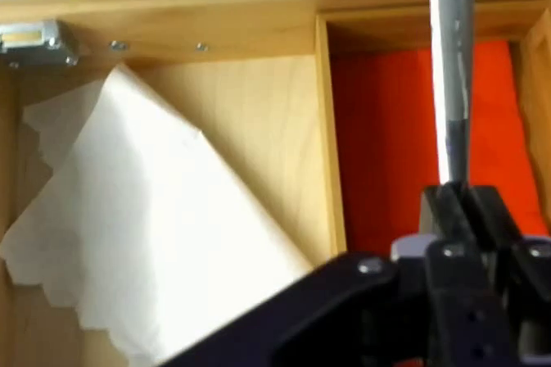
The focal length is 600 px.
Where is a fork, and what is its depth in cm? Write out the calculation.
Position in the image: (453, 35)
Endpoints: (432, 40), (473, 39)
Span in pixels = sqrt((473 - 432)**2 + (40 - 39)**2) = 41 px
True span ~ 1.1 cm
Depth = focal length * true span / span in pixels = 600 * 1.1 / 41 = 16.1 cm
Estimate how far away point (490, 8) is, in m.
0.38
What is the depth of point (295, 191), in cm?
40.6
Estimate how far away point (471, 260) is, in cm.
12.5
